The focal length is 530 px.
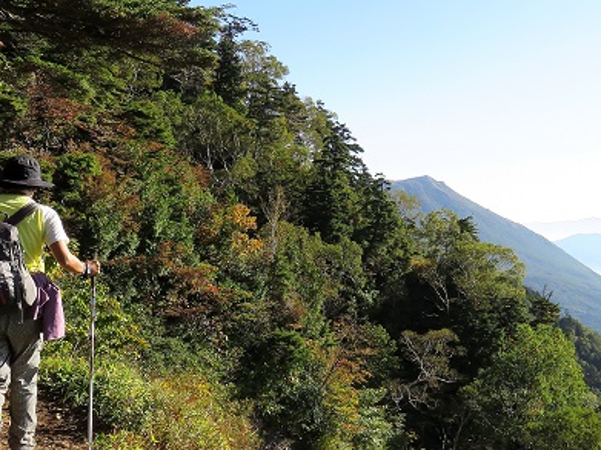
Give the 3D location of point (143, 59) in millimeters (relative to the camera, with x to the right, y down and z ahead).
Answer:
(-2322, -2513, 8772)

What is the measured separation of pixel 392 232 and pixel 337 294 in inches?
390

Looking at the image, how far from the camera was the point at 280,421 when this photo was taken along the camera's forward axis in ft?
44.5

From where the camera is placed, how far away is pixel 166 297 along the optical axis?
46.5 feet

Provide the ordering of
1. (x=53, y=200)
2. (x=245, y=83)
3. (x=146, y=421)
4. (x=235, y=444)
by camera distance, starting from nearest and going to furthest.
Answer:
1. (x=146, y=421)
2. (x=235, y=444)
3. (x=53, y=200)
4. (x=245, y=83)

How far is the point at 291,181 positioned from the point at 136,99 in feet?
30.3

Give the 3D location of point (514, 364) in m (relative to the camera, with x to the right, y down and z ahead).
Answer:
(9.60, 6.28, 22.42)

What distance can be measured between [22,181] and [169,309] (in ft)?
33.8

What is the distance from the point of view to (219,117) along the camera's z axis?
27.7 m

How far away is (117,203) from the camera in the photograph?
15.0 meters

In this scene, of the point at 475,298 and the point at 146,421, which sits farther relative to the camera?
the point at 475,298

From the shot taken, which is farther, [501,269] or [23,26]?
[501,269]

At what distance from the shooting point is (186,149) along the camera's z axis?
26912 mm

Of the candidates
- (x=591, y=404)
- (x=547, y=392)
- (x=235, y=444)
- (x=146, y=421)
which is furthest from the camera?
(x=591, y=404)

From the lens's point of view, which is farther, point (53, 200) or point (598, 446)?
point (598, 446)

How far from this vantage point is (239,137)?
92.8ft

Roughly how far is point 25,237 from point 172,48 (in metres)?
5.25

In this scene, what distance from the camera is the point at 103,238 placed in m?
13.6

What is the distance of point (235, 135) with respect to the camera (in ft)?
92.6

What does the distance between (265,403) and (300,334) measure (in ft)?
9.16

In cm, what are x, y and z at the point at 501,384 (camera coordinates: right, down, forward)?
(900, 714, 2233)

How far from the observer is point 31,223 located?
3.88m

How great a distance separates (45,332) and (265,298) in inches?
523
